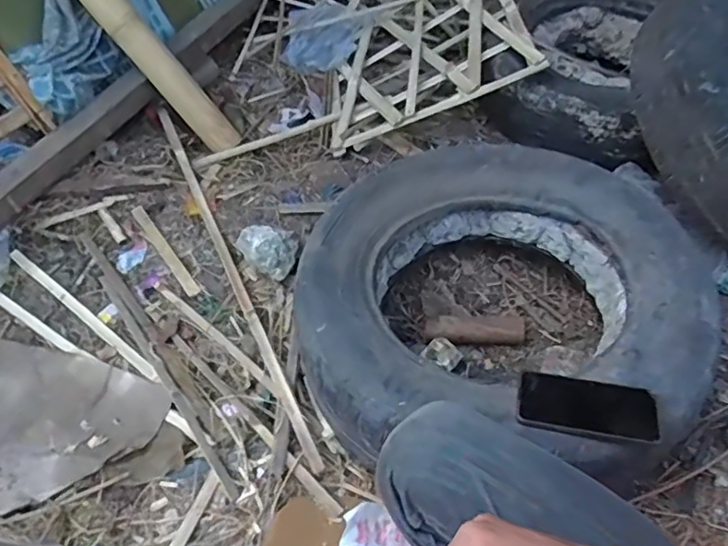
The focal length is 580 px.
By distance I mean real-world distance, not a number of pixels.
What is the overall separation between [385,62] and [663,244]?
96.6 centimetres

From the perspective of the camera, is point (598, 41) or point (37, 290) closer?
point (37, 290)

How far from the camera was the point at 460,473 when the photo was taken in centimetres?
45.2

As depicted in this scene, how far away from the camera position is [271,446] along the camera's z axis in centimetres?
86.4

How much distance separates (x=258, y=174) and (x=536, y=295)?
2.071 ft

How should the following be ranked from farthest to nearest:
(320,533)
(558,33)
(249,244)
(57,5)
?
(558,33)
(57,5)
(249,244)
(320,533)

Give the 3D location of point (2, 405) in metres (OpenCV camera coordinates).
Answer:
(-0.569, 0.208, 0.932)

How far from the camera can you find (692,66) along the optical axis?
2.980 feet

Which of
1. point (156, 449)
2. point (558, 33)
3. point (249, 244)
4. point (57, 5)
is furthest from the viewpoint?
point (558, 33)

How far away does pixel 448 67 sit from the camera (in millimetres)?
1278

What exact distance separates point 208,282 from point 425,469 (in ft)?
2.332

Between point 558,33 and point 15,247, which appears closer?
point 15,247

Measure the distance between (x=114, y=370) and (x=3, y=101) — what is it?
609mm

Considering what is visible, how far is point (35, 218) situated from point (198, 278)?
374 mm

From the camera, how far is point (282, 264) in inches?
41.87

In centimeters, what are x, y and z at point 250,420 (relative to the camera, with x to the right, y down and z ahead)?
(-17.3, 22.5, 89.3)

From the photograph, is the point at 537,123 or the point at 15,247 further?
the point at 537,123

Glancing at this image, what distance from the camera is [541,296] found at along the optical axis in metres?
1.064

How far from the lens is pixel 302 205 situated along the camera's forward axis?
1.194 meters

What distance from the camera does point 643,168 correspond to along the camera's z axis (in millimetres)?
1184

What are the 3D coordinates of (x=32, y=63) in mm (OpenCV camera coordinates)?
(-653, -414, 1168)

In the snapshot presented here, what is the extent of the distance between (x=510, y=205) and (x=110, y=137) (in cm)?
89.9

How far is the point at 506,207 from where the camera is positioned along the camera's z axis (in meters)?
0.992
